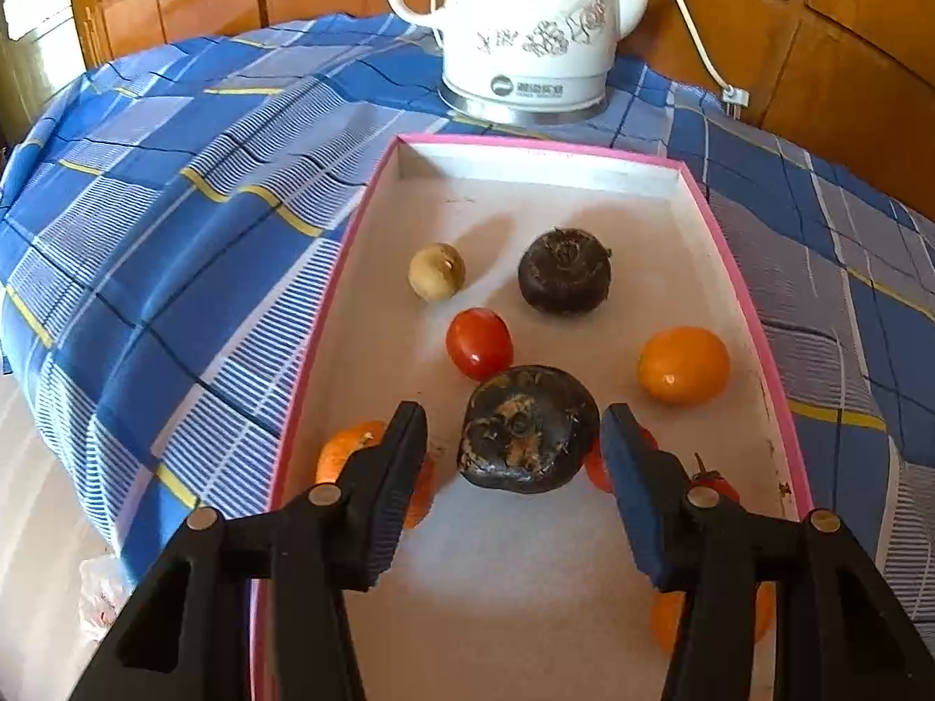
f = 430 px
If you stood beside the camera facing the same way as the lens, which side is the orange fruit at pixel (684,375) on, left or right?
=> right
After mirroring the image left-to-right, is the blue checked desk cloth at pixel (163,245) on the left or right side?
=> right
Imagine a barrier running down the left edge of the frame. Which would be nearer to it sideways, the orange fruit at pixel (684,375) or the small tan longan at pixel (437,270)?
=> the small tan longan
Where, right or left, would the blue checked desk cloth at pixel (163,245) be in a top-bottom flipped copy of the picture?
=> left
